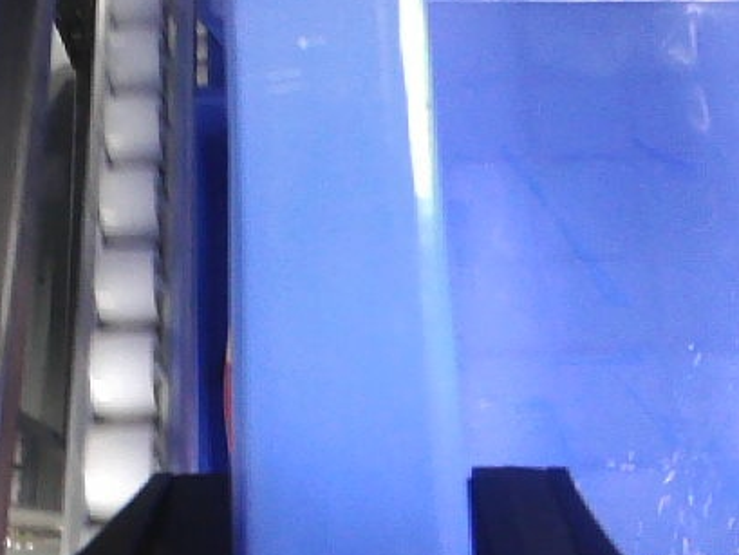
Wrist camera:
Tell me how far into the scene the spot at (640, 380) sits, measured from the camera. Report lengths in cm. Approximately 27.0cm.
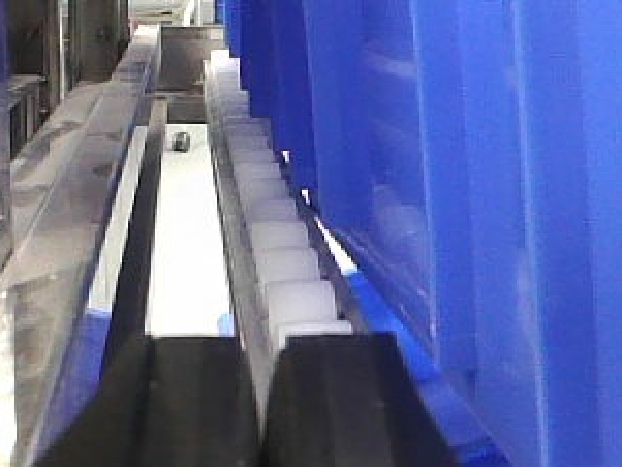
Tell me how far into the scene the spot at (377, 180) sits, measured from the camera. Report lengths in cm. Approximately 35.0cm.
